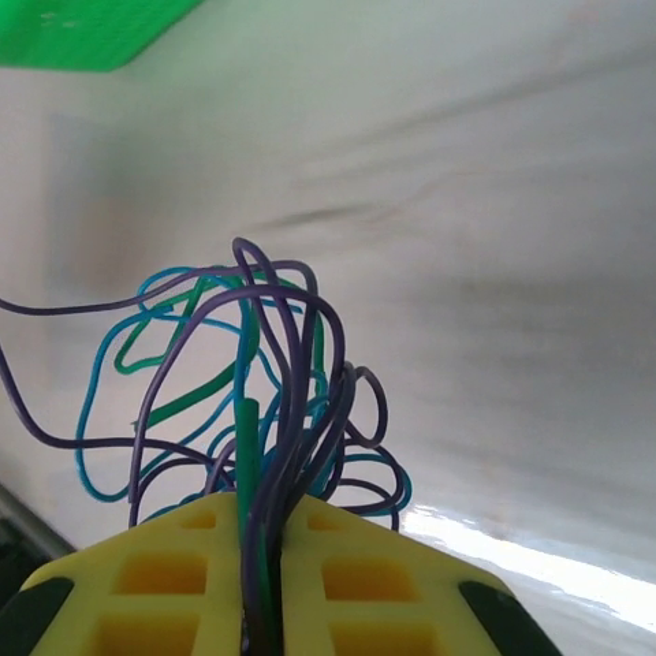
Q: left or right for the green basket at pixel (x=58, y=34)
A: left
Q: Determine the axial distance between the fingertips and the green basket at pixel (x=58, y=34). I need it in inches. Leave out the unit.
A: 8.6
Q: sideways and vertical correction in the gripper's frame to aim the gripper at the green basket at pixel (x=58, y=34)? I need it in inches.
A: left 3.9, up 3.3
